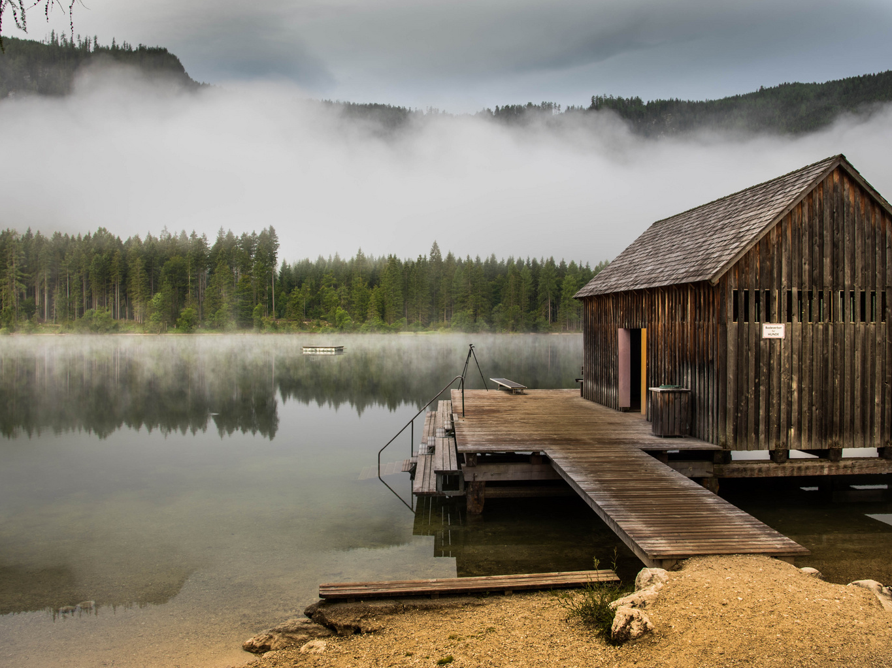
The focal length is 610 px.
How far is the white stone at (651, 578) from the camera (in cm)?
631.2
